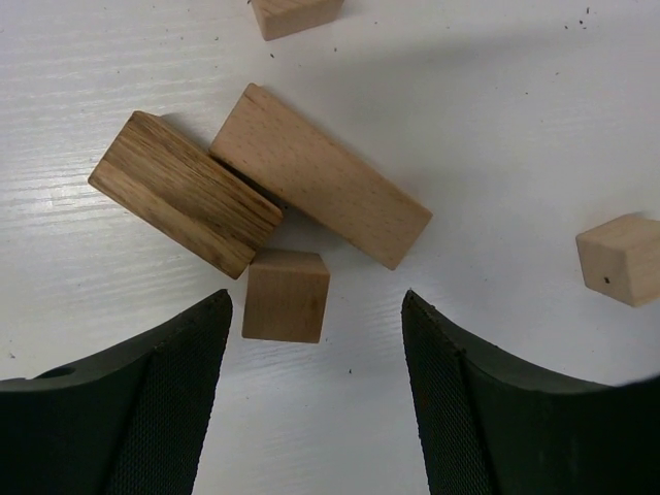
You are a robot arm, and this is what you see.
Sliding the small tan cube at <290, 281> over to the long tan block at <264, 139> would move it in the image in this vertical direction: up.
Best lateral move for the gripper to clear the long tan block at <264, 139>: right.
